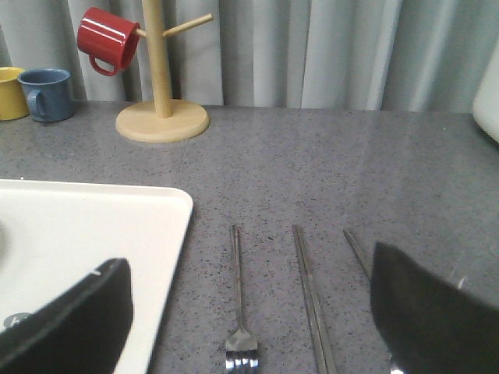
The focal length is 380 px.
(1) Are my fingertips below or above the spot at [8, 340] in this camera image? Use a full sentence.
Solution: In the camera image, the fingertips are above the spot at [8, 340].
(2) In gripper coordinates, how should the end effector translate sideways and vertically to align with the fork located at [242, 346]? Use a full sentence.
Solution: Aligning the claw with the fork located at [242, 346] in the gripper frame takes 0.8 centimetres left and 15.1 centimetres down.
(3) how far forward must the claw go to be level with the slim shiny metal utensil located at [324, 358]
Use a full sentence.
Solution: The forward offset of the slim shiny metal utensil located at [324, 358] from the gripper's fingertips along the gripper's pointing direction is 12.9 centimetres.
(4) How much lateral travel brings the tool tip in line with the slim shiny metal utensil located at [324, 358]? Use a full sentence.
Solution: To line the gripper up with the slim shiny metal utensil located at [324, 358], it needs to move 5.5 centimetres right.
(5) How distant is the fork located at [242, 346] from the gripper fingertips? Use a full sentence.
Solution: The fork located at [242, 346] lies roughly 20.0 centimetres from the fingertips.
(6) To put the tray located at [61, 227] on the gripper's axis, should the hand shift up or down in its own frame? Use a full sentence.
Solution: In the gripper frame, pointing straight at the tray located at [61, 227] requires the gripper to move down.
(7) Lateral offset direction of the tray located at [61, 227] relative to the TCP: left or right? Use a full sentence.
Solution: Relative to the gripper, the tray is on the left.
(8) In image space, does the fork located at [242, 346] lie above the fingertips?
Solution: No.
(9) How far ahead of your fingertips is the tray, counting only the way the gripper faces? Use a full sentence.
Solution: Only counting the approach direction, the tray is forward of the fingertip plane by 26.1 centimetres.
